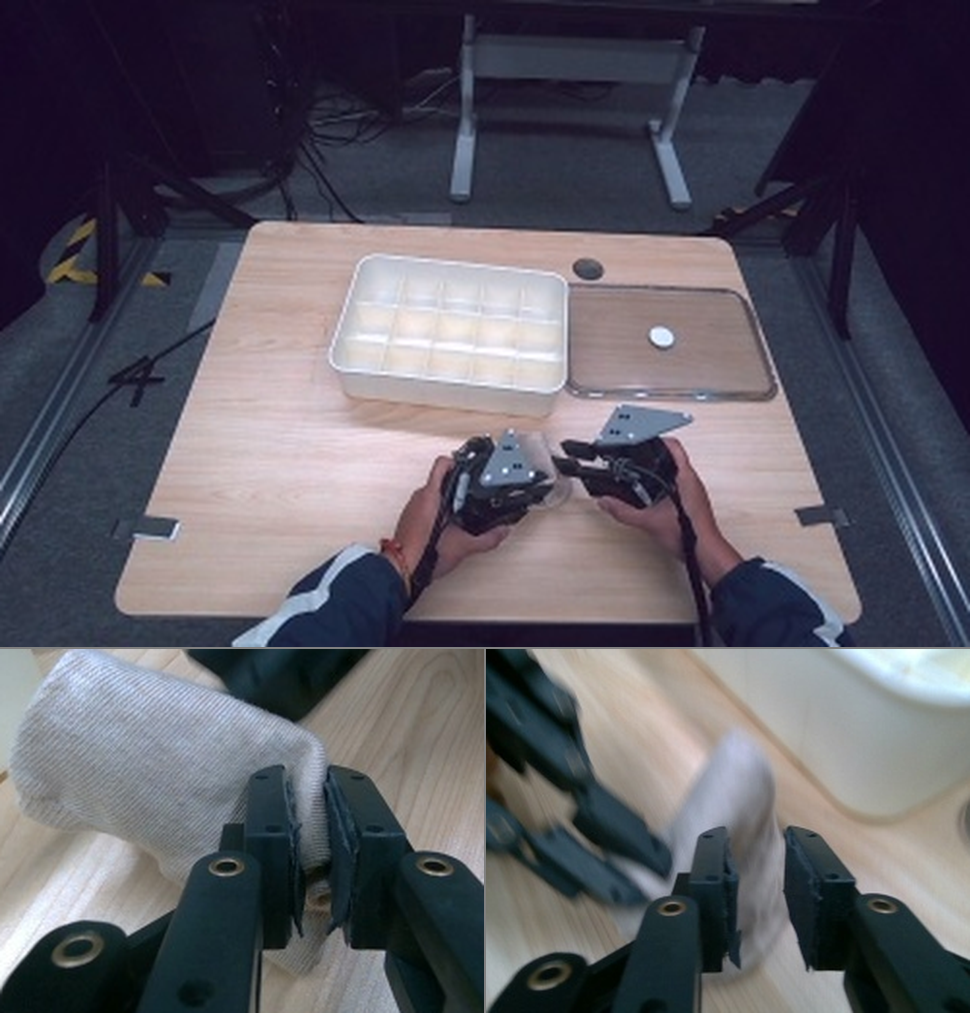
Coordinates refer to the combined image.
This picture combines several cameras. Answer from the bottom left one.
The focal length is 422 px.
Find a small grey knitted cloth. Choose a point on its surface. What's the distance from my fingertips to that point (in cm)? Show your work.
Where the fingertips would meet: at (314, 817), depth ≈ 11.2 cm
Small grey knitted cloth: at (148, 777), depth ≈ 8.5 cm
Forward = object depth - fingertip depth = 8.5 - 11.2 = -2.7 cm
Right of the fingertips ≈ -3.6 cm
Down from the fingertips ≈ -0.8 cm
Total distance = sqrt(forward^2 + right^2 + down^2) = sqrt((-2.7)^2 + (-3.6)^2 + (-0.8)^2) = 4.6 cm
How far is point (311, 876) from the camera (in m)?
0.09
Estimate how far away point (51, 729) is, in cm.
7.9
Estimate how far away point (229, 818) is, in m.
0.09
